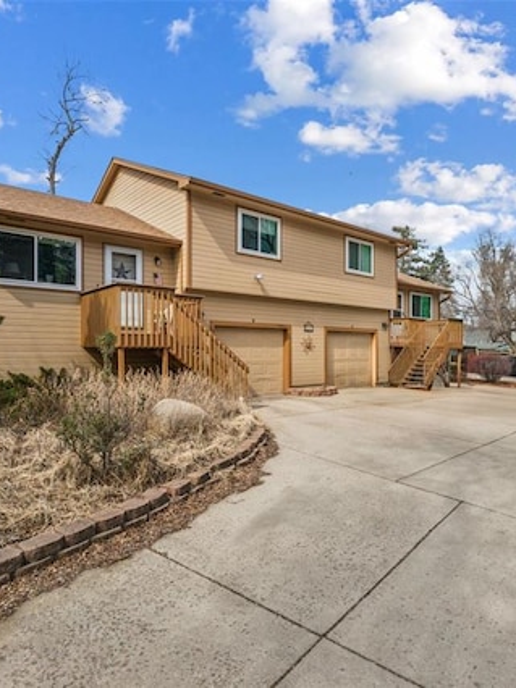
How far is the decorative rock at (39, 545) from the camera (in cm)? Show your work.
Edge pixels: (23, 554), (63, 538)
True span ≈ 31.0 cm
Apparent span = √((63 − 23)² + (554 − 538)²) = 43 px
Focal length ≈ 450 px
Distance = focal length × true span / apparent span = 450 × 31.0 / 43 = 324.4 cm
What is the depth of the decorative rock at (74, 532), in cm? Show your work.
Edge pixels: (63, 538), (96, 525)
True span ≈ 27.4 cm
Apparent span = √((96 − 63)² + (538 − 525)²) = 35 px
Distance = focal length × true span / apparent span = 450 × 27.4 / 35 = 352.3 cm
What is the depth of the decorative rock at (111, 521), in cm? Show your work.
Edge pixels: (93, 520), (124, 513)
True span ≈ 26.6 cm
Apparent span = √((124 − 93)² + (520 − 513)²) = 32 px
Distance = focal length × true span / apparent span = 450 × 26.6 / 32 = 374.1 cm
